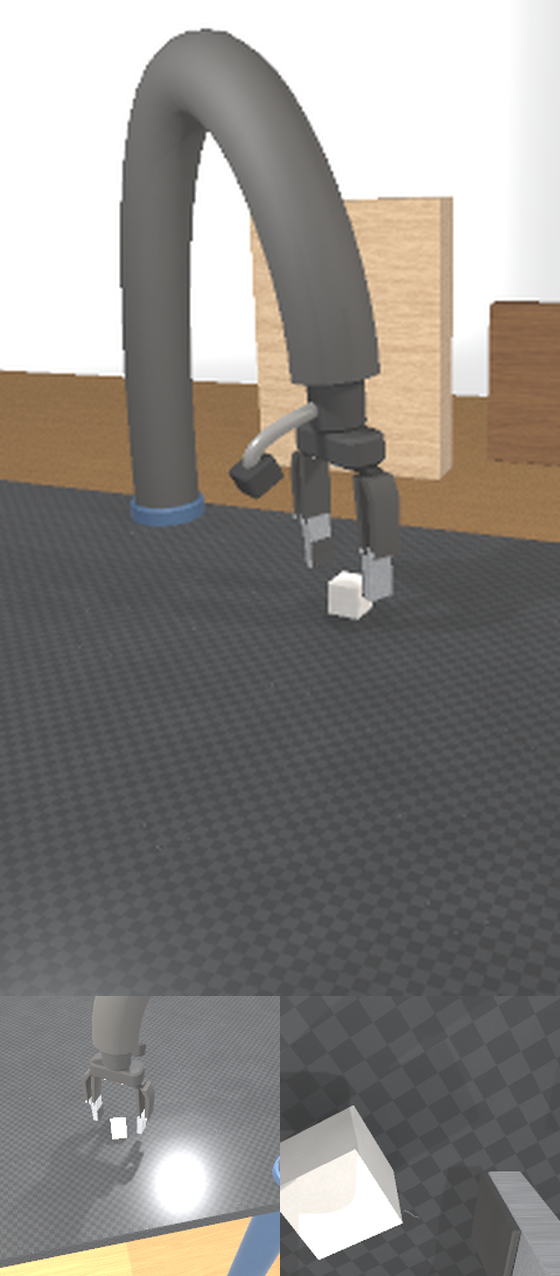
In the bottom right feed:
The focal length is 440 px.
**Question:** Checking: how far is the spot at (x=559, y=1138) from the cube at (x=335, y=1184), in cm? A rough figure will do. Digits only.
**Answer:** 9

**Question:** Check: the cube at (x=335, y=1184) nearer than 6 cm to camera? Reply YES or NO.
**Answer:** NO

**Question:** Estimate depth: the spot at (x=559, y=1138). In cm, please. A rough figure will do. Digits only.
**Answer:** 17

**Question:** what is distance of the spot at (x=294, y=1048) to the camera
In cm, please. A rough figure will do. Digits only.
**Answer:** 14

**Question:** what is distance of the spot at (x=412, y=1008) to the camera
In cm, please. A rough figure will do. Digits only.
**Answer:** 14

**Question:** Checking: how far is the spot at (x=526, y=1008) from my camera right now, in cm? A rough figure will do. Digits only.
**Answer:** 14

